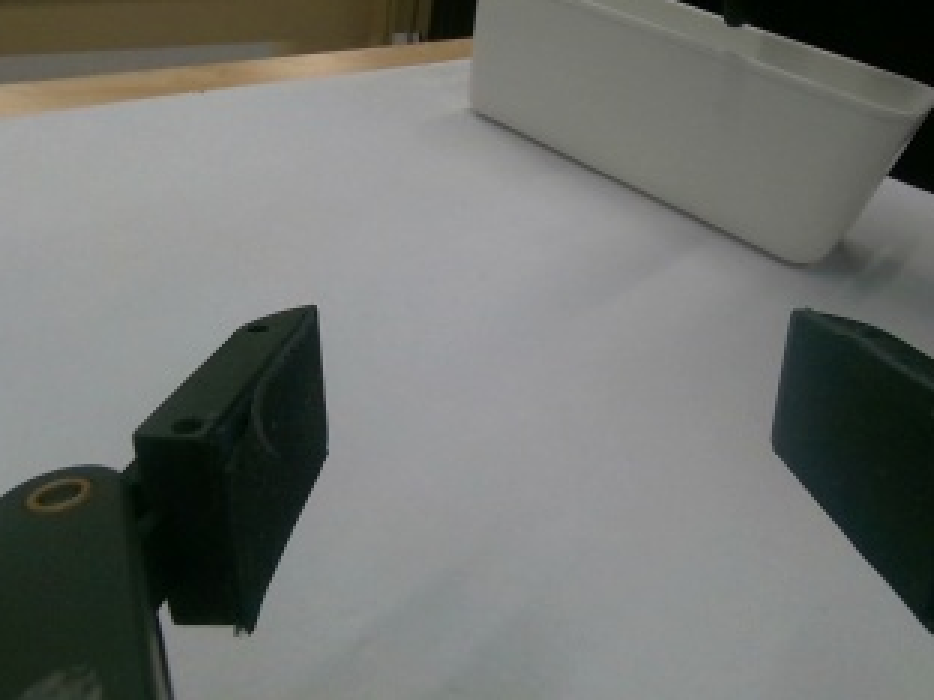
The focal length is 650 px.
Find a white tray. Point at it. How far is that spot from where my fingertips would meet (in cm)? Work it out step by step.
Where the fingertips would meet: at (542, 353), depth ≈ 11.2 cm
White tray: at (746, 124), depth ≈ 34.4 cm
Ahead = object depth − fingertip depth = 34.4 − 11.2 = 23.2 cm
Right of the fingertips ≈ 12.9 cm
Down from the fingertips ≈ -11.8 cm
Total distance = √(ahead² + right² + down²) = √(23.2² + 12.9² + (-11.8)²) = 29.0 cm
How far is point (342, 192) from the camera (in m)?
0.341
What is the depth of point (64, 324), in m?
0.230
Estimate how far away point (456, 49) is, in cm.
60.7
